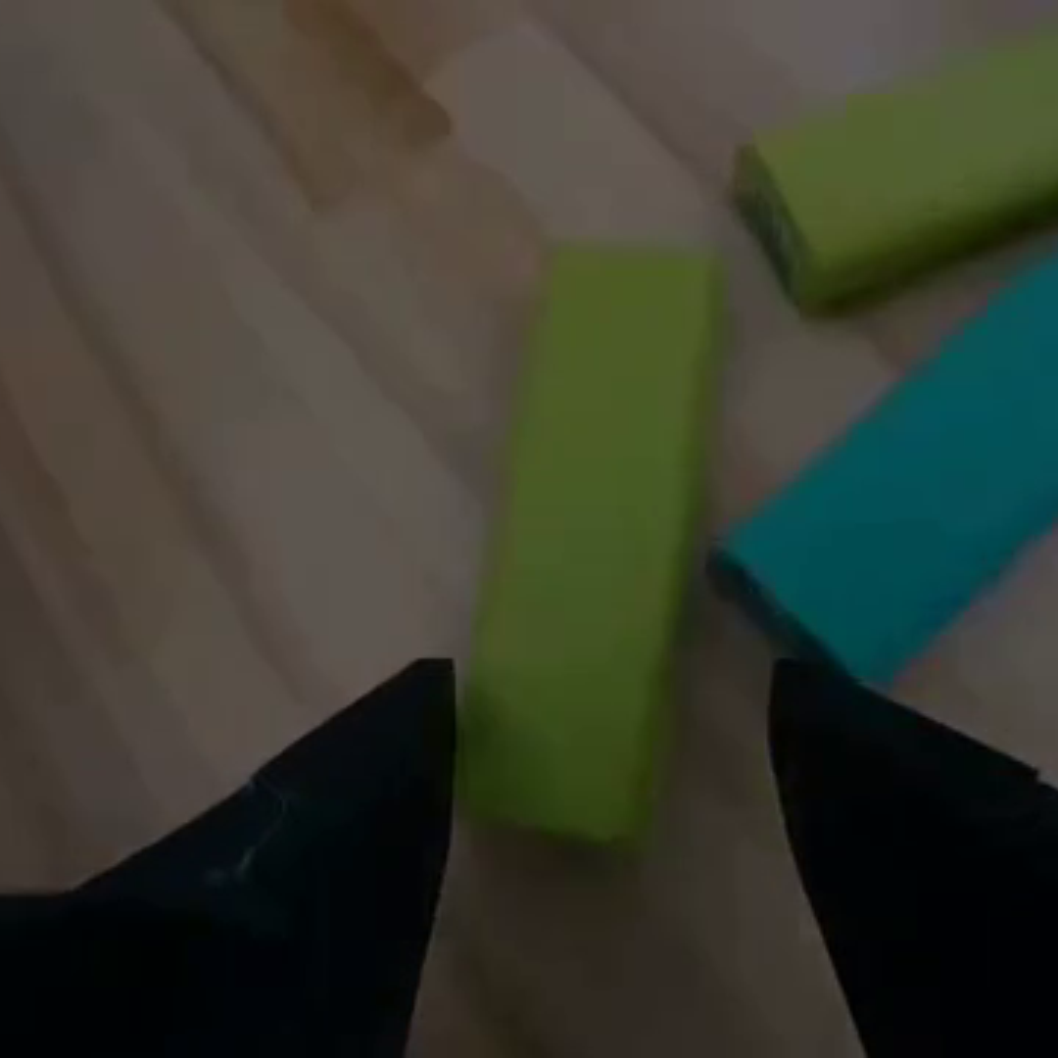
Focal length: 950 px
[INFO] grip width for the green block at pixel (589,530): 2.4 centimetres.
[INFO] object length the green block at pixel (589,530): 7.6 centimetres.
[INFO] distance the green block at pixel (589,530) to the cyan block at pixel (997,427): 5.1 centimetres.
